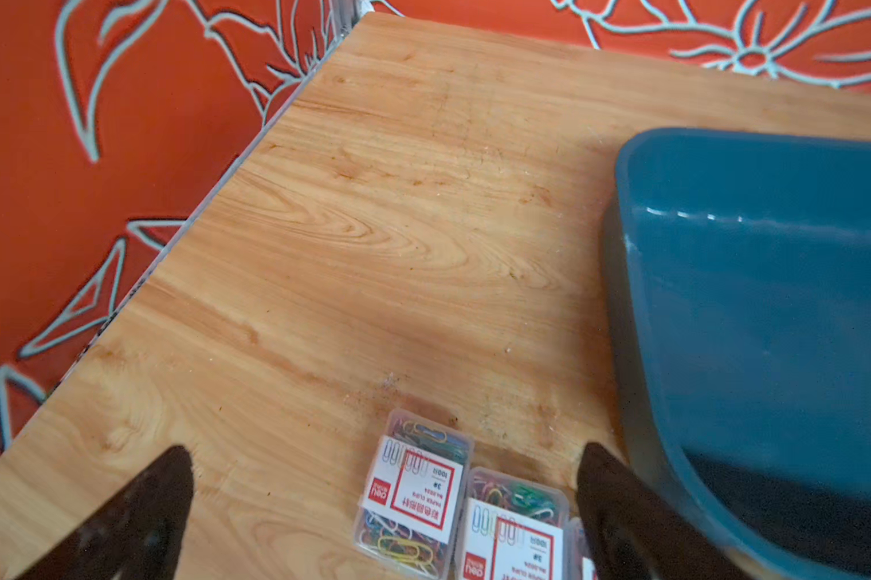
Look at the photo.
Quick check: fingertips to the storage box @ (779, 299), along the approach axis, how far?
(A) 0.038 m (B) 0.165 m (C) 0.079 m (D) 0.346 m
B
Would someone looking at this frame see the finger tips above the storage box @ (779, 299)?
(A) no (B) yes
A
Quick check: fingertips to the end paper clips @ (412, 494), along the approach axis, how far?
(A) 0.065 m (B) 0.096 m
A
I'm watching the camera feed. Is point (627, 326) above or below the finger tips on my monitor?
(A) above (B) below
A
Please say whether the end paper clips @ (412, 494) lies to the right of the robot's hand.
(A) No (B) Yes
B
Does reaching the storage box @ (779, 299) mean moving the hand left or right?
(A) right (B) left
A
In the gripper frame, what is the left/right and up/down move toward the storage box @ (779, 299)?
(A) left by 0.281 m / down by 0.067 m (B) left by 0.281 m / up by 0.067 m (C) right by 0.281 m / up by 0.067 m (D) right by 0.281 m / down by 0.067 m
D
